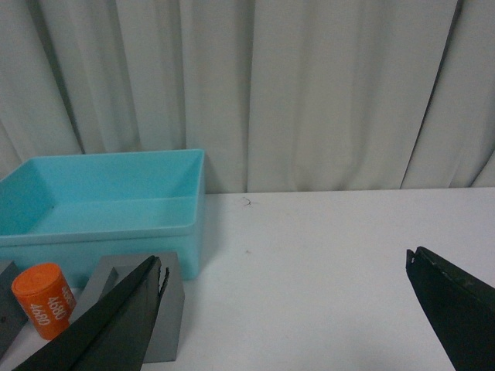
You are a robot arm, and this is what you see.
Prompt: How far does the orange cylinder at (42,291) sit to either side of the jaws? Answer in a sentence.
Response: Laterally, the orange cylinder at (42,291) lies away from the gripper tips by 22.5 centimetres left.

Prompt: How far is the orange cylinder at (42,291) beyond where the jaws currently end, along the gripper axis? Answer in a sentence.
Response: The forward distance from the fingertips along the tool axis to the orange cylinder at (42,291) is 14.7 centimetres.

